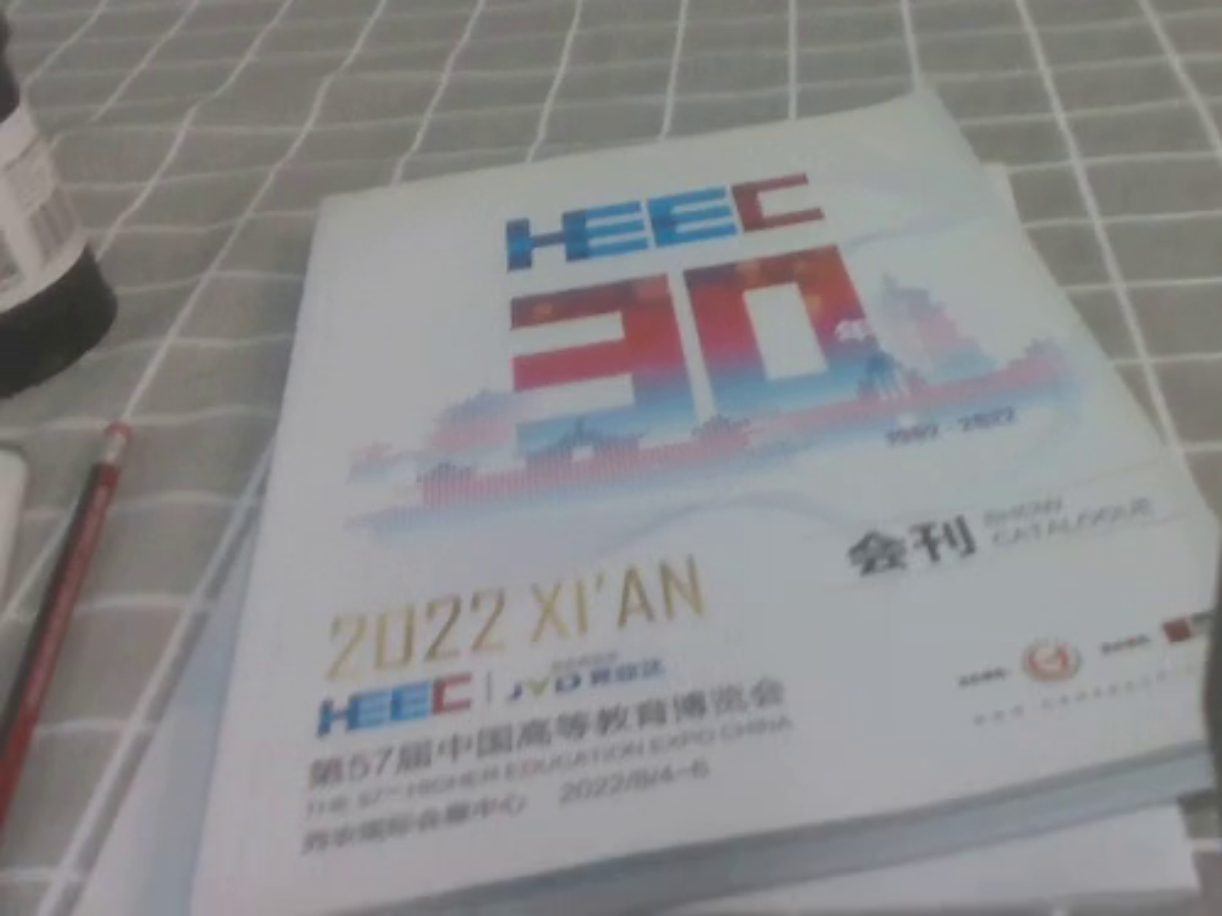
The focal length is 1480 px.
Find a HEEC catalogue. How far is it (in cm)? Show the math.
Pixel: (711, 525)
Endpoints: (247, 595), (1156, 437)
Size in the image = √((1156 - 247)² + (595 - 437)²) = 923 px
Actual size ≈ 21.1 cm
Depth = focal length × actual size / size in the image = 1480 × 21.1 / 923 = 33.8 cm
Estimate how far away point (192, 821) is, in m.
0.30
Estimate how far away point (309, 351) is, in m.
0.42
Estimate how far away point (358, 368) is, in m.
0.41
